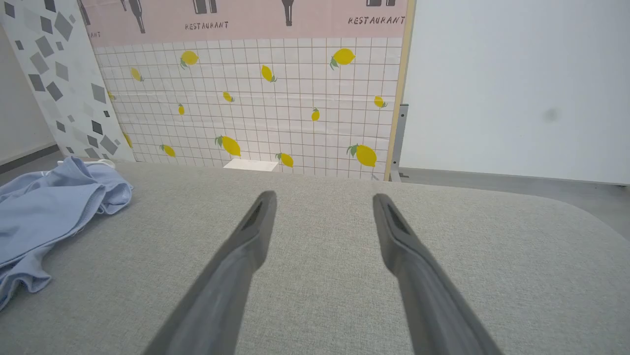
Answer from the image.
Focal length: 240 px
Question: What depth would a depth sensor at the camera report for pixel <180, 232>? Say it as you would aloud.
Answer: Thirty-three centimetres

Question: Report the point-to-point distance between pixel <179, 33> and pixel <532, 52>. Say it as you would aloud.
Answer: One hundred twenty-nine centimetres

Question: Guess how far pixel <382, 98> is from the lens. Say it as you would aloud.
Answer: Eighty-five centimetres

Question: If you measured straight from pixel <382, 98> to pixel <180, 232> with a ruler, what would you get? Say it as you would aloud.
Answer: Seventy-six centimetres

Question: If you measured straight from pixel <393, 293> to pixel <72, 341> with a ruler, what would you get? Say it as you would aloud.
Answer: Thirty-one centimetres

